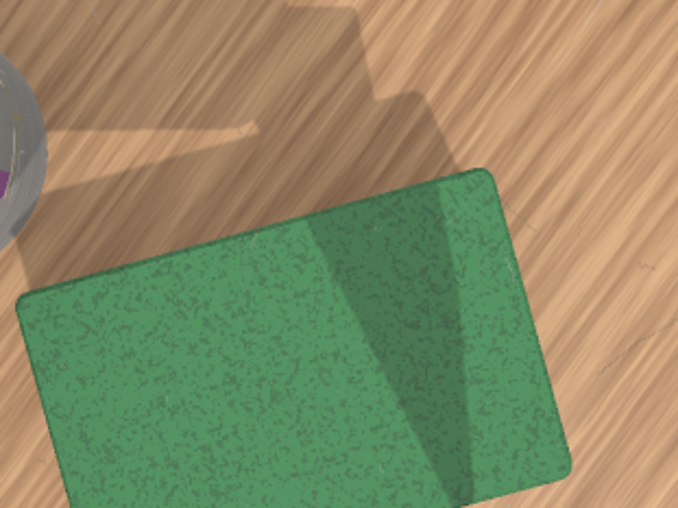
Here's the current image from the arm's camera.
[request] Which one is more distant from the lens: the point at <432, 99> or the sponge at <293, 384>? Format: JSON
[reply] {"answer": "point at <432, 99>"}
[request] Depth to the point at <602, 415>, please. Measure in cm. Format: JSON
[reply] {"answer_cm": 18.8}
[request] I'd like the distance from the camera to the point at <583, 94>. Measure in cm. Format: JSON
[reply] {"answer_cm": 18.5}
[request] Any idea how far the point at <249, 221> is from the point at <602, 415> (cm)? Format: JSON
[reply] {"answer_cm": 9.4}
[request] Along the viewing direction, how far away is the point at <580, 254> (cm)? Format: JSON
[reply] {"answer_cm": 18.6}
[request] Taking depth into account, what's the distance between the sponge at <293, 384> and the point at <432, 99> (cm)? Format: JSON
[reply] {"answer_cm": 7.4}
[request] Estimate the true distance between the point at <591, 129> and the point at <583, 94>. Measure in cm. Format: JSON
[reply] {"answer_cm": 0.8}
